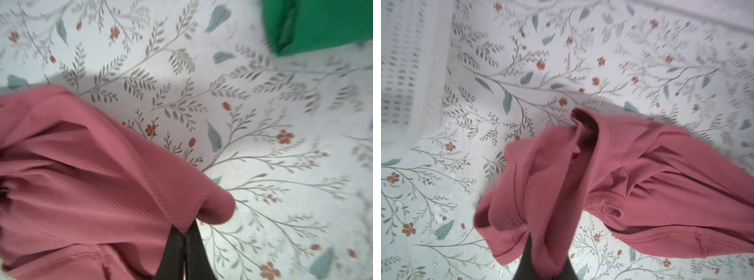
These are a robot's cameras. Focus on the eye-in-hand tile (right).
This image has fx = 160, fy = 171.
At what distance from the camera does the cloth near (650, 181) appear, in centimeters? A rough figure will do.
around 28 cm
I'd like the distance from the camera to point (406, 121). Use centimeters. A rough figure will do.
around 21 cm
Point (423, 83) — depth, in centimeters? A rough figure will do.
around 14 cm
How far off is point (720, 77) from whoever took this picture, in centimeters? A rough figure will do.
around 36 cm
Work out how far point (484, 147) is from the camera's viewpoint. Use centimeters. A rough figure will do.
around 24 cm
